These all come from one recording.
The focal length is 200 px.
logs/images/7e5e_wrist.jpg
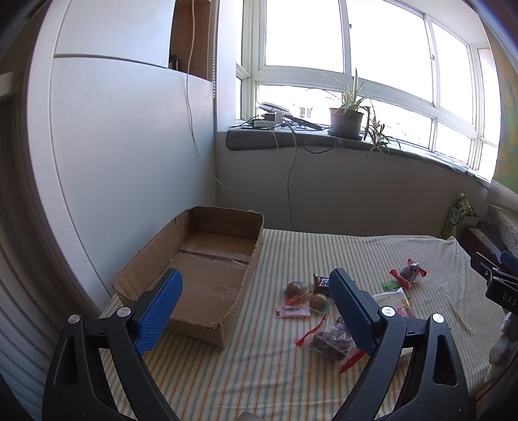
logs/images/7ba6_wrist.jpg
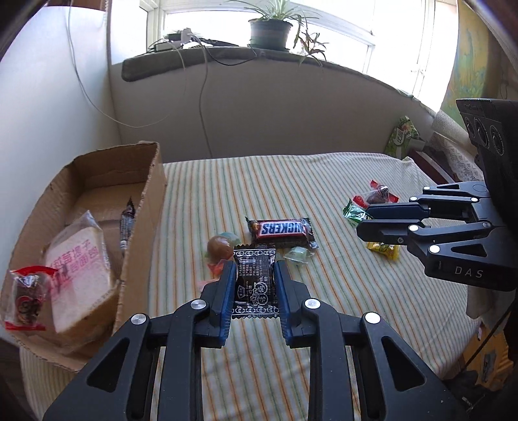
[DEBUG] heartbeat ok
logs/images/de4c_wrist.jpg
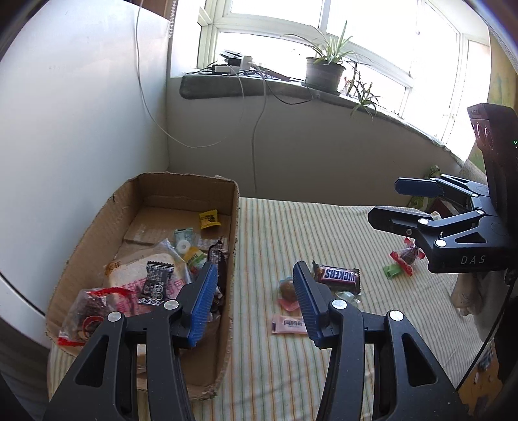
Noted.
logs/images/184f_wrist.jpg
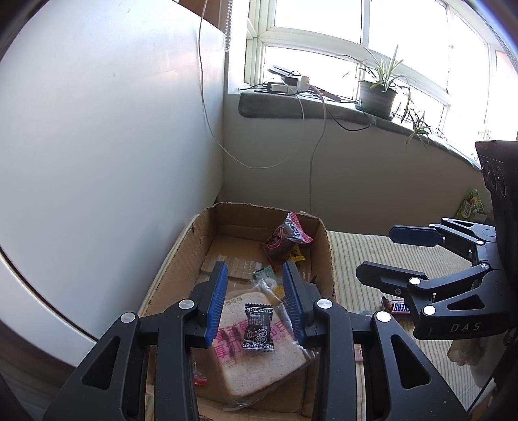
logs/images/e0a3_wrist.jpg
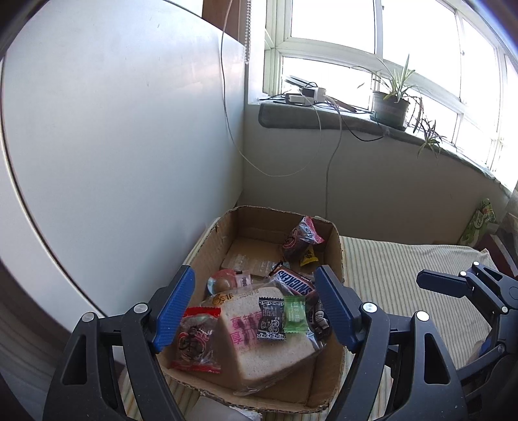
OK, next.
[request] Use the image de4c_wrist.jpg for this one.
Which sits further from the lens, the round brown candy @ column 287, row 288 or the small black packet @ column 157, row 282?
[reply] The round brown candy
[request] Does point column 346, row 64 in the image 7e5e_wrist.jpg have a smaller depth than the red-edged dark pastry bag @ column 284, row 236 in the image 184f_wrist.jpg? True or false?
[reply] False
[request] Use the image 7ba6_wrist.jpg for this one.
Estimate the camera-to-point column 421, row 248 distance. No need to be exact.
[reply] 3 inches
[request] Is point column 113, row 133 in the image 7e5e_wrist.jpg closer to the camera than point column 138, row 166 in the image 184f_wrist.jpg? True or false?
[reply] False
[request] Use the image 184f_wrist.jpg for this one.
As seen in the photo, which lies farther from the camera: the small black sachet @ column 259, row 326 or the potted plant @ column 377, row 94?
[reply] The potted plant
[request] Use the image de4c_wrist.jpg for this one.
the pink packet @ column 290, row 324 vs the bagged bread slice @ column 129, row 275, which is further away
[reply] The pink packet
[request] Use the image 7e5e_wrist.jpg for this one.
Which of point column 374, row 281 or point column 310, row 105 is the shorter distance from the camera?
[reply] Point column 374, row 281
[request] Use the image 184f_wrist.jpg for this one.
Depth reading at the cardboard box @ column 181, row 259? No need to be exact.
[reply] 8 inches
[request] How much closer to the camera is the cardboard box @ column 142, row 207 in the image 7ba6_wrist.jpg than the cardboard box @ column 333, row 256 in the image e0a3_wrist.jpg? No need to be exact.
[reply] 4 inches
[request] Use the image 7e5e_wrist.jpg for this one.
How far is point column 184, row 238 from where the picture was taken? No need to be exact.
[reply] 16 inches
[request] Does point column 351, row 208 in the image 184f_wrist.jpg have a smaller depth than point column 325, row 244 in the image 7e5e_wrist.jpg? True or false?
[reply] False
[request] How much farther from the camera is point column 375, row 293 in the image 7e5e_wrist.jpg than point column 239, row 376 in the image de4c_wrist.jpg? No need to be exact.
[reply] 5 inches
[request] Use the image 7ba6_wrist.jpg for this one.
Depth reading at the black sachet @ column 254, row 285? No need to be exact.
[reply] 4 inches
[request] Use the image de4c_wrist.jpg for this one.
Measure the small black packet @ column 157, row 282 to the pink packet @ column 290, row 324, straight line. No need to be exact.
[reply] 6 inches
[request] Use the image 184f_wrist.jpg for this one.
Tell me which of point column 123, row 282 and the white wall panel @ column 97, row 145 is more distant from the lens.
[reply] Point column 123, row 282
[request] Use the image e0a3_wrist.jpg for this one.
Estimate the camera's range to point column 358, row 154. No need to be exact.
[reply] 22 inches
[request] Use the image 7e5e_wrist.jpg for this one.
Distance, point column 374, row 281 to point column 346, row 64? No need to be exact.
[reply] 58 inches
